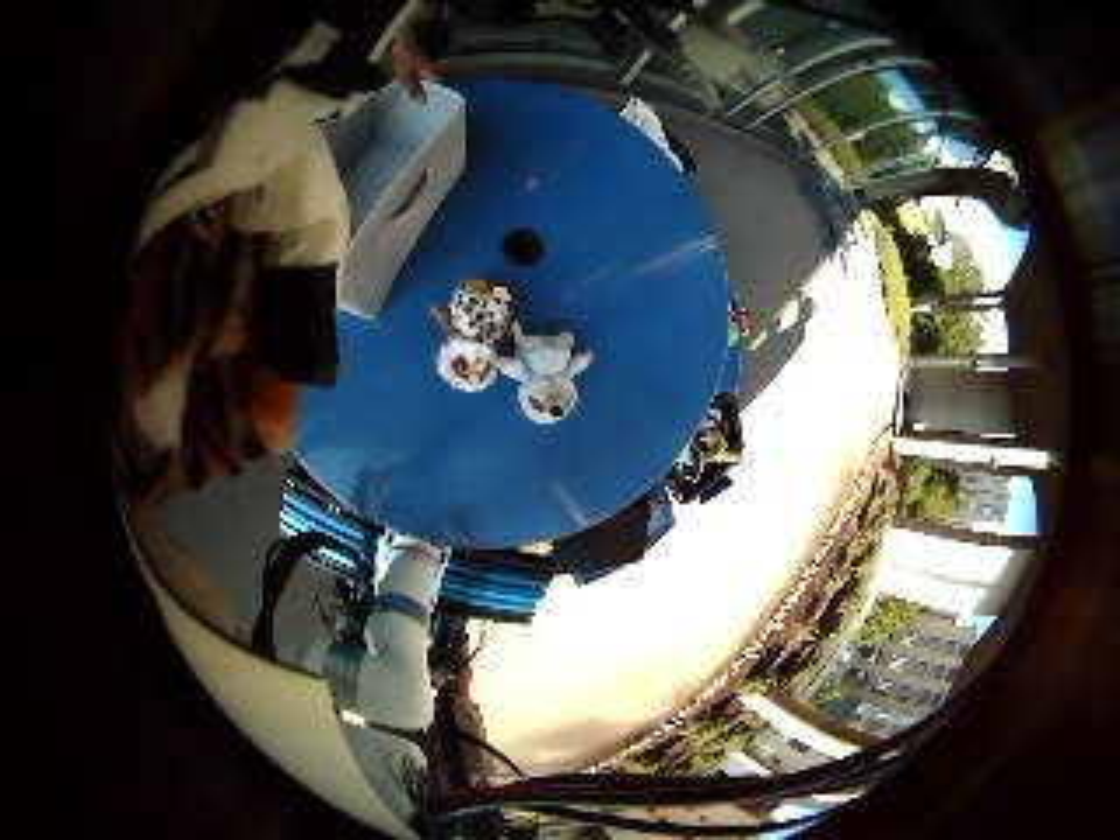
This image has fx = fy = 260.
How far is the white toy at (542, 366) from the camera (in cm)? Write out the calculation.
Real size ≈ 13.1 cm
Edge pixels: (525, 414), (556, 333)
Apparent size = √((556 - 525)² + (414 - 333)²) = 87 px
Depth = focal length · real size / apparent size = 260 · 13.1 / 87 = 39.1 cm
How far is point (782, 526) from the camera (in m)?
2.354
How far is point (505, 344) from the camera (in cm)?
42.0
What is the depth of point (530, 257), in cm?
42.8
